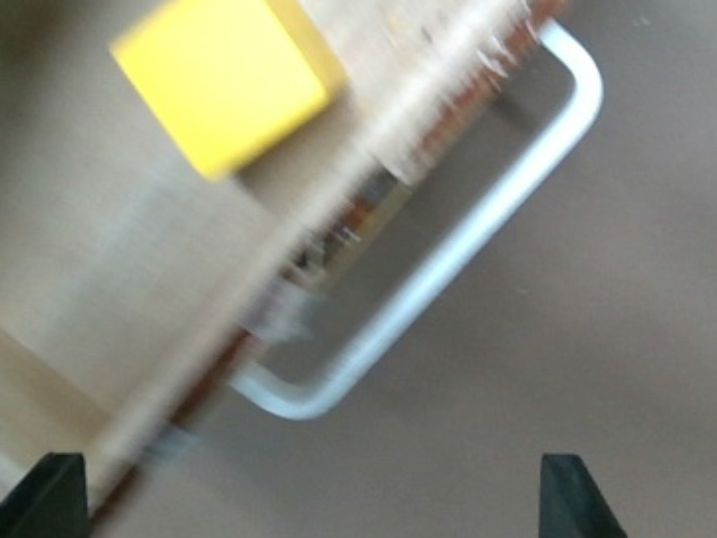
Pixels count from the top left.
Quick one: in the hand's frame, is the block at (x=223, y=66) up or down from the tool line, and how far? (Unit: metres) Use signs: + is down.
-0.093
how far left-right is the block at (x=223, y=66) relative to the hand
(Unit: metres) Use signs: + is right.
-0.032
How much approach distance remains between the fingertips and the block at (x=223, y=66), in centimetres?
7.6
